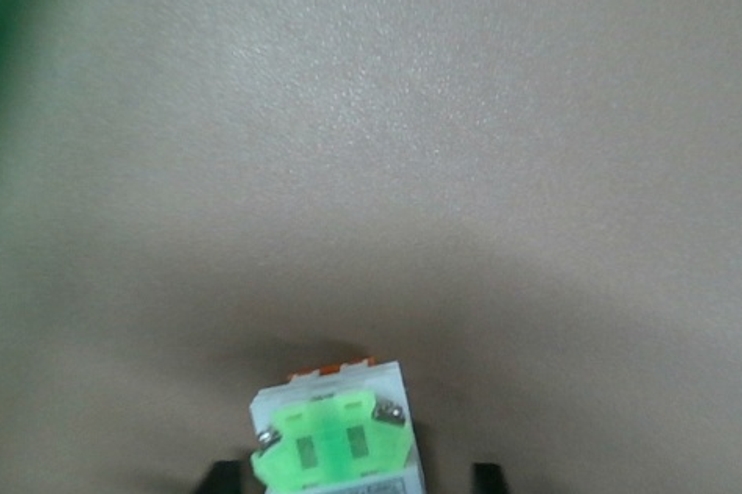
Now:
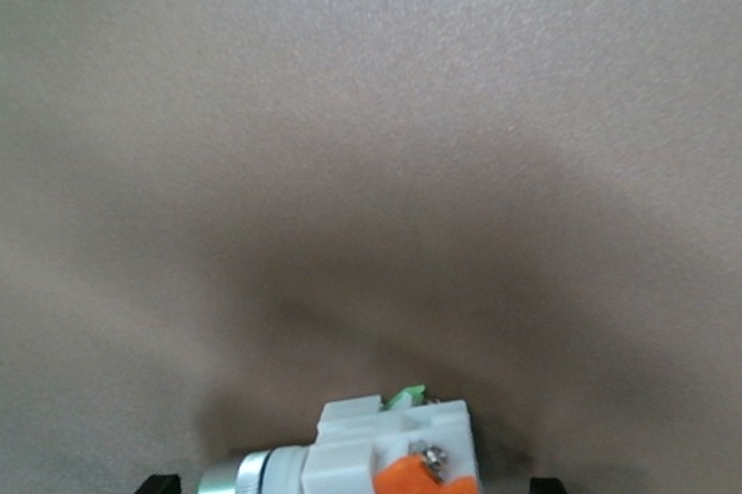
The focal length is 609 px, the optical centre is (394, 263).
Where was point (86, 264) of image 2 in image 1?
out of view
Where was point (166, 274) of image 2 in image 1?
out of view
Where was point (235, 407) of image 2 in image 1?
out of view
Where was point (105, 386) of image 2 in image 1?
out of view
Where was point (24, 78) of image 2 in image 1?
out of view
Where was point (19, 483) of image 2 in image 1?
out of view
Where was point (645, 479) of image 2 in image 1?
out of view
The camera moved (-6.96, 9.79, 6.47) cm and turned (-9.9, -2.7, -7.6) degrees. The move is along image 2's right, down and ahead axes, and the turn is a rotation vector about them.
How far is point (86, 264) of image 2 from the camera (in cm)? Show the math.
Same point in image 1: out of view, so can't triangulate
Depth ≈ 14.0 cm
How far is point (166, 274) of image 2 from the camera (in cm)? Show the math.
Same point in image 1: out of view, so can't triangulate
Depth ≈ 13.9 cm
